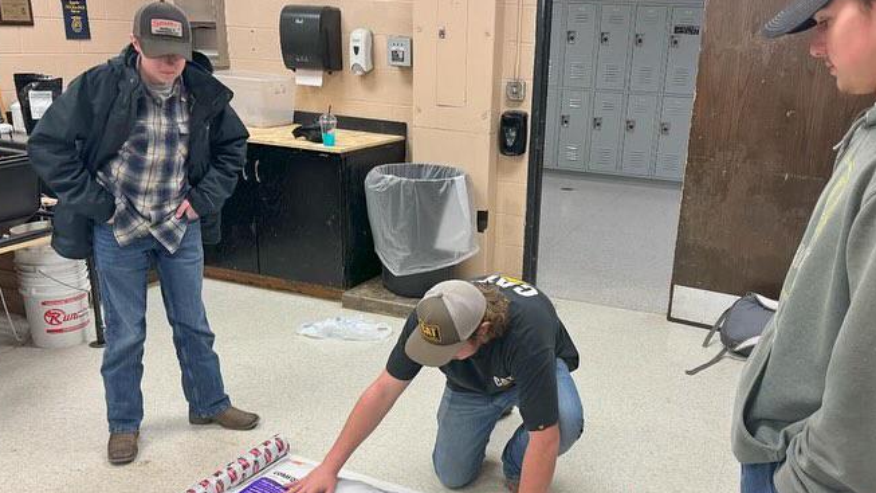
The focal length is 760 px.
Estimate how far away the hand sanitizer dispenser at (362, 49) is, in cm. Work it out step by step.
Opposite edges: (361, 27), (361, 76)
Real size ≈ 28.3 cm
Apparent size = 76 - 27 = 49 px
Depth = focal length × real size / apparent size = 760 × 28.3 / 49 = 438.9 cm
